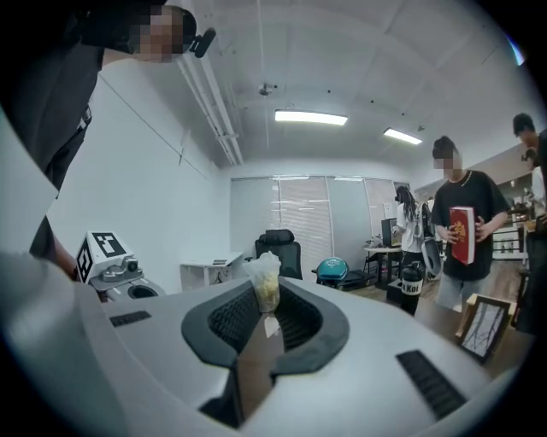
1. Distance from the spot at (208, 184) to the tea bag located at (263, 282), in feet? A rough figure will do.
Roughly 8 feet
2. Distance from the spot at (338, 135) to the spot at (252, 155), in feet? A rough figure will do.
Roughly 7 feet
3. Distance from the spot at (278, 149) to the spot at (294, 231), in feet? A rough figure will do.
Roughly 6 feet
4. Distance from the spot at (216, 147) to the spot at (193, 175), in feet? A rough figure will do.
Roughly 4 feet
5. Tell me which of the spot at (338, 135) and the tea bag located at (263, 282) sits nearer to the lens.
The tea bag located at (263, 282)
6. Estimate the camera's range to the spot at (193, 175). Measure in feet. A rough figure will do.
Roughly 6 feet
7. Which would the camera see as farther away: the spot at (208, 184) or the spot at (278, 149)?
The spot at (278, 149)
